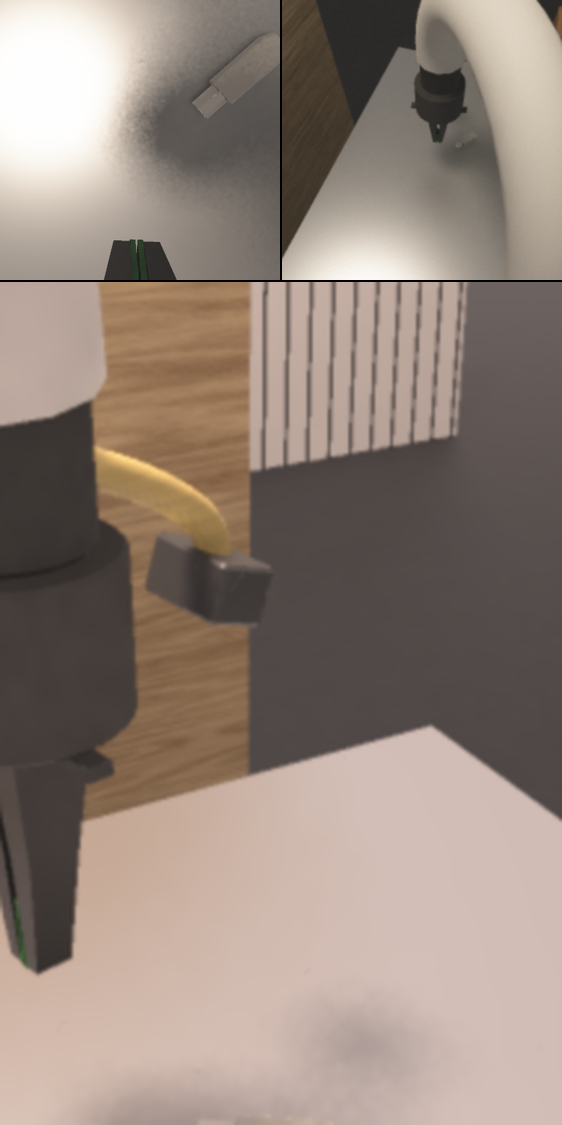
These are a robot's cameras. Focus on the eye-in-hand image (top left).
The plug: still ahead of the fingertips after they advance 1 in in the direction they face? Answer: Yep.
To line the tool tip up with the plug, do you move up or down in the image? Answer: That's a move up.
How far should you strafe to line up with the plug in inches? Answer: 2.4 in right to line up with the plug.
